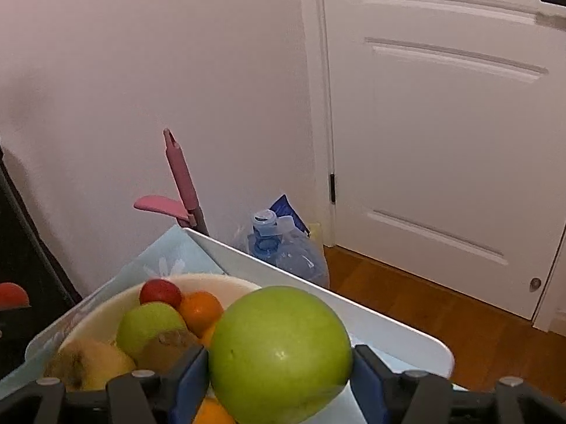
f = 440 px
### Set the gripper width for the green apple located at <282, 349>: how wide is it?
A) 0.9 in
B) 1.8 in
B)

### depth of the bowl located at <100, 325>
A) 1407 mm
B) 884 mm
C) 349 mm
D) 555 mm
C)

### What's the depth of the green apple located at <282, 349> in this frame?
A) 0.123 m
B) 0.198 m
A)

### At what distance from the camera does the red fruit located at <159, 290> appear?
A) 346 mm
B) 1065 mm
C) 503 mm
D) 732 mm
A)

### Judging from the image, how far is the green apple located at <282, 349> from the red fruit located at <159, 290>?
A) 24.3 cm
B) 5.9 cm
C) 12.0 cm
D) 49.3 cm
A)

